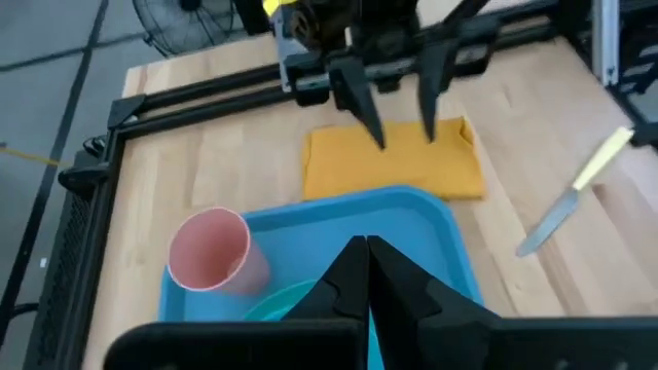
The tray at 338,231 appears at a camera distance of 0.41m.
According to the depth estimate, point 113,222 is 0.47m from the camera.
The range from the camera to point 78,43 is 2.13m.
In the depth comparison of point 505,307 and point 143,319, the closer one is point 505,307.
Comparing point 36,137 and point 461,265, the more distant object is point 36,137.
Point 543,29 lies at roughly 0.49m from the camera.
